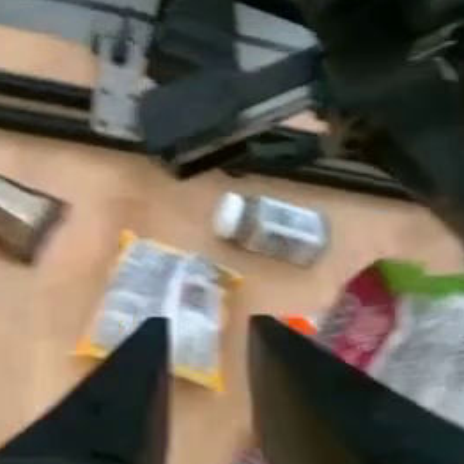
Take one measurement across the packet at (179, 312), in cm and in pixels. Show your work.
Real span ≈ 10.0 cm
Edge pixels: (104, 292), (224, 325)
Apparent span = √((224 − 104)² + (325 − 292)²) = 124 px
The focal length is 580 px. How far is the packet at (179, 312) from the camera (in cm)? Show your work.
Distance = focal length × real span / apparent span = 580 × 10.0 / 124 = 46.8 cm
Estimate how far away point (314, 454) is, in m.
0.073
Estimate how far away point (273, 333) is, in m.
0.095
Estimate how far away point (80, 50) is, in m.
0.705
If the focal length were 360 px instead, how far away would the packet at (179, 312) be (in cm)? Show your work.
Distance = focal length × real span / apparent span = 360 × 10.0 / 124 = 29.0 cm
